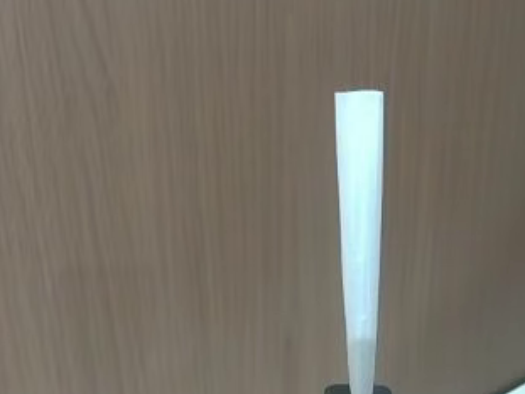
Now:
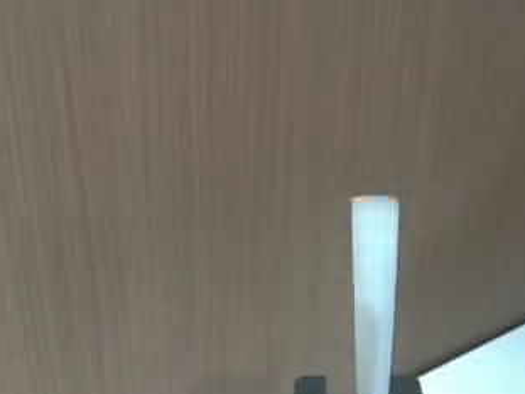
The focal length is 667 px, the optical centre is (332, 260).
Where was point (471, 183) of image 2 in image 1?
[474, 245]
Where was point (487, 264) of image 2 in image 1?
[495, 319]
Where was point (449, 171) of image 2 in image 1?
[451, 237]
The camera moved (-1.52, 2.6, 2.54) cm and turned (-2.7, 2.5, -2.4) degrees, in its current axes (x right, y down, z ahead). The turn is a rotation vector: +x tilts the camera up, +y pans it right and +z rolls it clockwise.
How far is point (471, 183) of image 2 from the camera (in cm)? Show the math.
In image 1: (474, 245)
Lens distortion: small
Without the rotation = (474, 245) rotated by (2.7, -2.5, 2.4) degrees = (445, 219)
Parallax in y = 219 - 183 = 36 px
Pixels from centre = 219 - 260 = -41 px
Depth = (focal length * move down - pixels from centre * move ahead) / parallax = (667 * 2.6 - (-41) * 2.54) / 36 = (1734.2 - (-104.14)) / 36 = 1838.34 / 36 = 51.1 cm
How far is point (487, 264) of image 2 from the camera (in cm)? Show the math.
In image 1: (495, 319)
Lens distortion: small
Without the rotation = (495, 319) rotated by (2.7, -2.5, 2.4) degrees = (462, 293)
Parallax in y = 293 - 264 = 29 px
Pixels from centre = 293 - 260 = 33 px
Depth = (focal length * move down - pixels from centre * move ahead) / parallax = (667 * 2.6 - 33 * 2.54) / 29 = (1734.2 - 83.82) / 29 = 1650.38 / 29 = 56.9 cm
